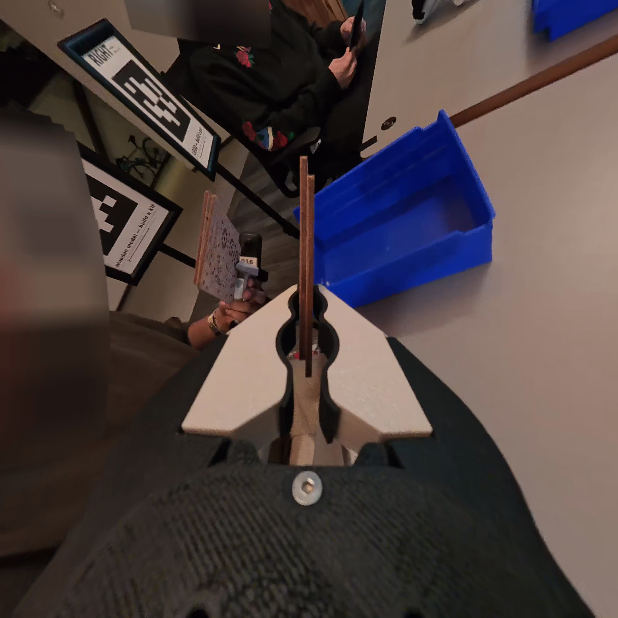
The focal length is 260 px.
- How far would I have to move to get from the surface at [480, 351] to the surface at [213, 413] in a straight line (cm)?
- I'd say 33.7 centimetres.
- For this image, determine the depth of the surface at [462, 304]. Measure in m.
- That's 0.344 metres.
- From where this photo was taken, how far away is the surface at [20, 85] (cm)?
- That's 398.8 centimetres.
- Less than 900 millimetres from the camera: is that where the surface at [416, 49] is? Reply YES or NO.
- YES.
